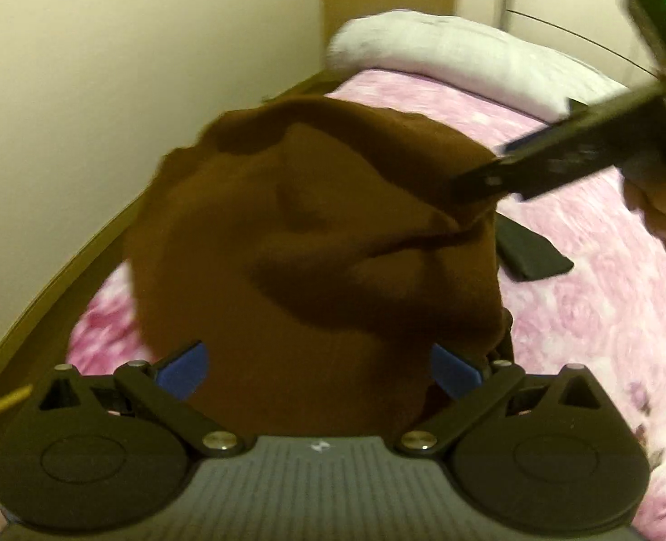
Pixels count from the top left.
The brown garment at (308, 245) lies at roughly 8.2 inches from the camera.
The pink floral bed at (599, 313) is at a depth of 12.0 inches.
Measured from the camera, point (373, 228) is 8.0 inches away.
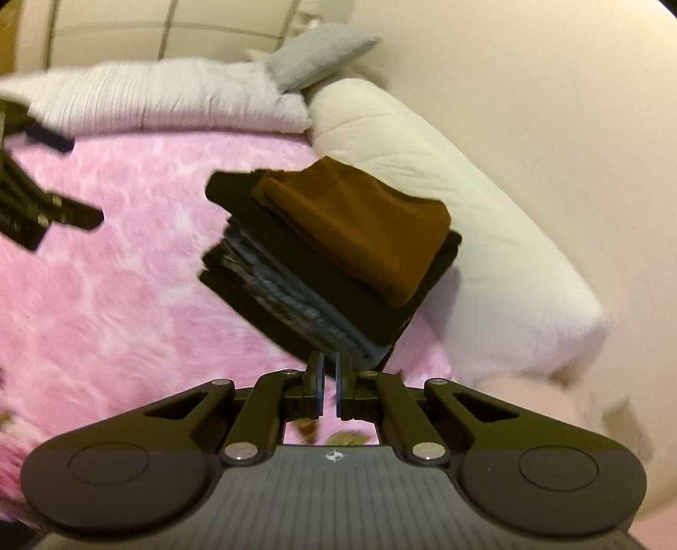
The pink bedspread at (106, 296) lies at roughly 15.8 inches from the camera.
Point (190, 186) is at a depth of 25.7 inches.
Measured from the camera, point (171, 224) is 21.9 inches away.
